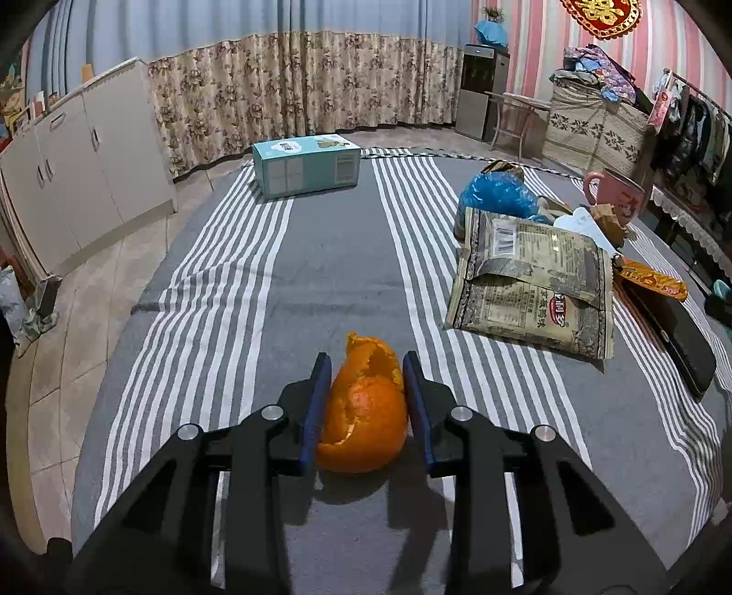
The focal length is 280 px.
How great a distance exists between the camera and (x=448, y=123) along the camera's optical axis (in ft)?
8.525

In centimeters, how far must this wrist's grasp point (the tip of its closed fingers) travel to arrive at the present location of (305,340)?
4.0

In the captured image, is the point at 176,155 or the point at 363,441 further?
the point at 176,155

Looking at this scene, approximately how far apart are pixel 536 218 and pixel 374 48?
251.6 centimetres

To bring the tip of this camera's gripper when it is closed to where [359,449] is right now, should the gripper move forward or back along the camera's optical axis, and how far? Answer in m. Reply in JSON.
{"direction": "back", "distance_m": 0.048}

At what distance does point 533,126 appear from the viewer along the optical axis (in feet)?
6.262

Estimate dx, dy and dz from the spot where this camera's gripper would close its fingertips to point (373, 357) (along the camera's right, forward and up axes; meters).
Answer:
(0.003, -0.025, 0.010)

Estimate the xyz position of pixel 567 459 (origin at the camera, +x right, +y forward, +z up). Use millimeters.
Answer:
(51, 48, -43)

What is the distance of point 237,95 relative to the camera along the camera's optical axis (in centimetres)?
148.8

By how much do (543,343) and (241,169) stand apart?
1.295 feet

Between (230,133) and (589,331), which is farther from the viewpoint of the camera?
(230,133)

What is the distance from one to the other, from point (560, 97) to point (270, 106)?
7.174ft

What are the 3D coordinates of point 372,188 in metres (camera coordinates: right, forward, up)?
(0.007, 0.294, 0.112)

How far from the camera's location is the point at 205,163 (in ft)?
5.567

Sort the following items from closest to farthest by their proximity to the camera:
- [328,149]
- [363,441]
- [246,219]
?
[363,441]
[246,219]
[328,149]

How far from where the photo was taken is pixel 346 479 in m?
0.102

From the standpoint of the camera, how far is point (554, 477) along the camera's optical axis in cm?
4.4

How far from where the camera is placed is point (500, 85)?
6.385 ft

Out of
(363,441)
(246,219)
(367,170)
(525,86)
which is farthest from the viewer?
(525,86)

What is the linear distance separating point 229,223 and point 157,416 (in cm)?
18.3

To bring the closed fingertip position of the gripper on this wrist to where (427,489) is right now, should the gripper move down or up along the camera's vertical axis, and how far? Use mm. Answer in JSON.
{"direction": "down", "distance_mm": 51}

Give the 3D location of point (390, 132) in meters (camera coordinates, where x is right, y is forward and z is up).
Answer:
(0.229, 2.268, 1.435)

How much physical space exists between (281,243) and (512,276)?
0.556 feet

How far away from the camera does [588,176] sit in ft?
0.945

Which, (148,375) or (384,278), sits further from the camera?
(384,278)

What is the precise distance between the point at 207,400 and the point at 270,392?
3.5 centimetres

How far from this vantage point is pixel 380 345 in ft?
0.362
